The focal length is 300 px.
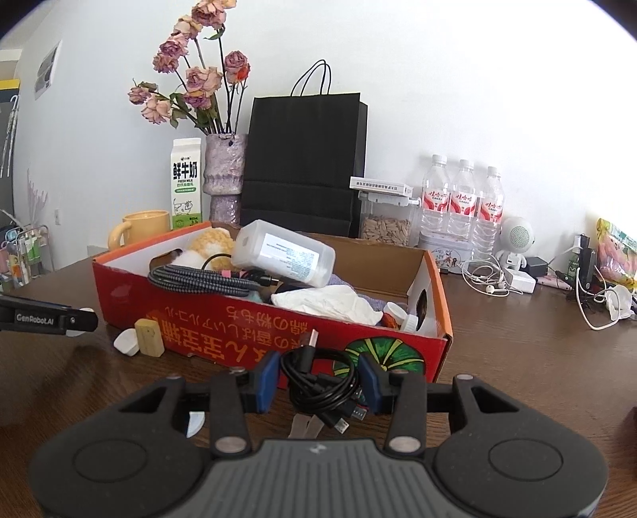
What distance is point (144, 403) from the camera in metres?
0.070

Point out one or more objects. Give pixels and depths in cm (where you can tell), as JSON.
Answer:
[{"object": "coiled black USB cable", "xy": [320, 382]}, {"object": "white tissue", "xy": [326, 300], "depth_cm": 25.8}]

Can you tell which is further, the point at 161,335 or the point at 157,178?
the point at 157,178

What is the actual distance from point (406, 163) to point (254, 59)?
497 millimetres

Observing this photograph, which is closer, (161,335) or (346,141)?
(161,335)

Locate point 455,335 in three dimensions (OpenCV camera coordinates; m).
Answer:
(0.155, 0.055, 0.309)

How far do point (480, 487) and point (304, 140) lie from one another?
2.034ft

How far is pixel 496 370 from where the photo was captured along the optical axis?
0.814 feet

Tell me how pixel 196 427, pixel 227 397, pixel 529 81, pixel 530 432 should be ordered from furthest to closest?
pixel 529 81 → pixel 196 427 → pixel 227 397 → pixel 530 432

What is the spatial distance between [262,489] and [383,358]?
14.4cm

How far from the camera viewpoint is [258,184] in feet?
2.025

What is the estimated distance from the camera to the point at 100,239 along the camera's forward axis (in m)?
1.029

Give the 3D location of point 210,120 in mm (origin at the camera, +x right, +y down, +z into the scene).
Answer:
(-260, -396, 590)

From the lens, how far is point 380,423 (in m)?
0.187

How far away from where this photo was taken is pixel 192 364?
22.8 cm

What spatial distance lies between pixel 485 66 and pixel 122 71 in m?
1.221

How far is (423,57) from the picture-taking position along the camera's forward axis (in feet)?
1.634

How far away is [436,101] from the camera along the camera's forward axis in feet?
1.743
